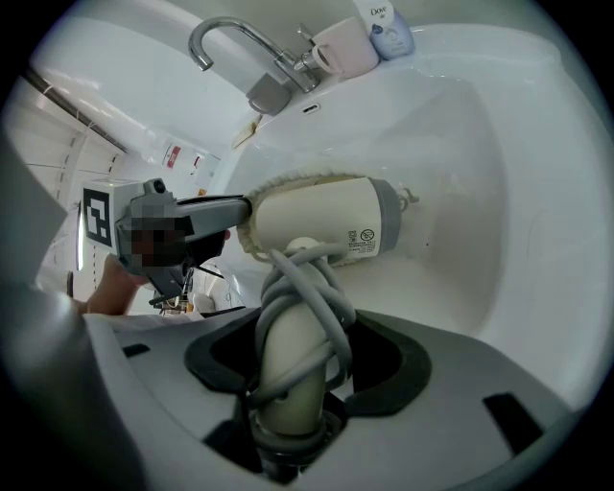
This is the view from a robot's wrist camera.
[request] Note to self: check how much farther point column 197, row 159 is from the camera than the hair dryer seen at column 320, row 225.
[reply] 90.2 centimeters behind.
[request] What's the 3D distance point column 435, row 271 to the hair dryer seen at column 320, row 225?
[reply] It's about 17.4 centimeters.
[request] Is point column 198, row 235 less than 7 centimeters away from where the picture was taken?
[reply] Nope.
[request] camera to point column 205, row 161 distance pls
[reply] 103.2 centimeters, roughly.
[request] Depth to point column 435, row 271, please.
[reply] The camera is 15.2 centimeters from point column 435, row 271.
